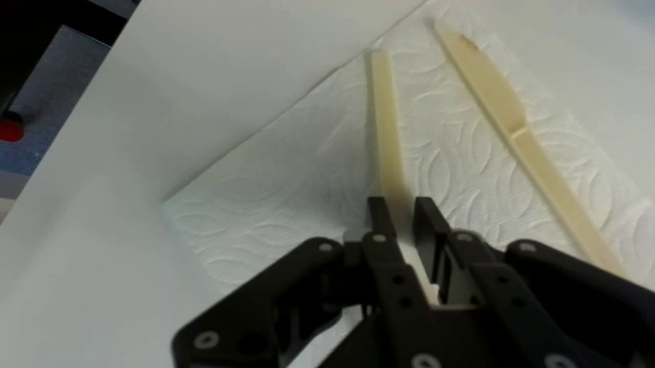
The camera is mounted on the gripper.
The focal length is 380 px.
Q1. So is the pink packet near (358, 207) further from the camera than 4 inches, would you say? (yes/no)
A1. This photo doesn't show any pink packet.

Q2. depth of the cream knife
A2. Somewhere near 6.9 inches.

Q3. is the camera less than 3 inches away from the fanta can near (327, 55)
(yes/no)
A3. I can't find the fanta can in this picture.

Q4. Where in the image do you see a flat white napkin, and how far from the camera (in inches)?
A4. (277, 173), 7.2 inches

